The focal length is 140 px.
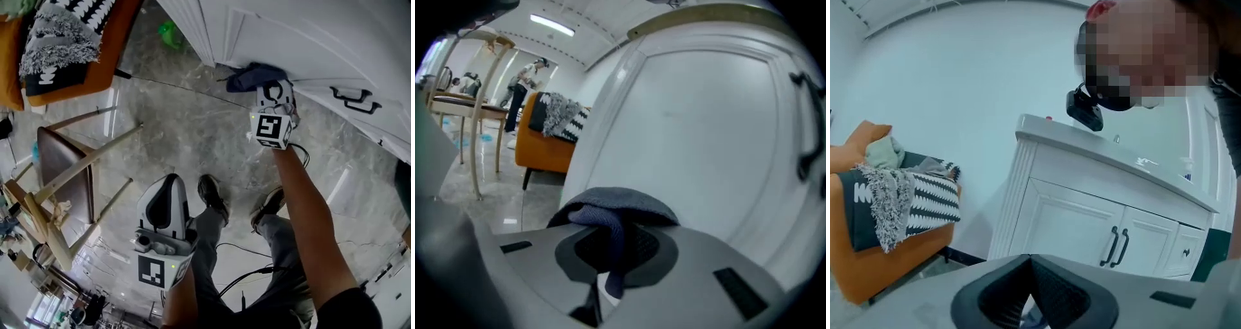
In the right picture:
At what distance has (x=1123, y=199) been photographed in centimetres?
33.5

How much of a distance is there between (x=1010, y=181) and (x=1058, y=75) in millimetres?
944

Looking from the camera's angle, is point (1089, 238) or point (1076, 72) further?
point (1076, 72)

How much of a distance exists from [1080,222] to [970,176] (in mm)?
684

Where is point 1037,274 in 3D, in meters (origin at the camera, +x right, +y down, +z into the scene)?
(0.002, 0.081, 0.082)

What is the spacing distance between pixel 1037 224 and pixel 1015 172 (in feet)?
0.457

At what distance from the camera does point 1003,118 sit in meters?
0.847

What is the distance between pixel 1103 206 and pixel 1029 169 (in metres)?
0.218

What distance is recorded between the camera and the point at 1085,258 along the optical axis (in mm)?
307

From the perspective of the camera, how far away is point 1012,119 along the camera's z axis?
849 millimetres

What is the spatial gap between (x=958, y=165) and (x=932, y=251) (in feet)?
1.691

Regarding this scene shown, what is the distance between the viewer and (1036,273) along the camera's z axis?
82mm

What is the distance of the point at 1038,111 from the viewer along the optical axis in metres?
0.866

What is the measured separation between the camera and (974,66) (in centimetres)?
91.2

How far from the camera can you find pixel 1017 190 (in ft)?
1.048

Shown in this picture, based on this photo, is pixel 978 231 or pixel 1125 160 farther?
pixel 978 231

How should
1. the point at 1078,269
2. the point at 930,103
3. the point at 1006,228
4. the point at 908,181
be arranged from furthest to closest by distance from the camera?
the point at 930,103 > the point at 908,181 > the point at 1006,228 > the point at 1078,269

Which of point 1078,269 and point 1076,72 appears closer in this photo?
point 1078,269

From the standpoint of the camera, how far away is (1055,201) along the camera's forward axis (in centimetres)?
32.2

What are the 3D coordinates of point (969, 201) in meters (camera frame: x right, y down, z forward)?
(-0.398, 0.212, 0.745)

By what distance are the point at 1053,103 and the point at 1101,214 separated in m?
0.769

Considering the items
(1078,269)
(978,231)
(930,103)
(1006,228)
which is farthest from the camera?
(930,103)

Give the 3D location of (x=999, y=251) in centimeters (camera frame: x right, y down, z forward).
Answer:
(-9.0, 21.8, 29.1)
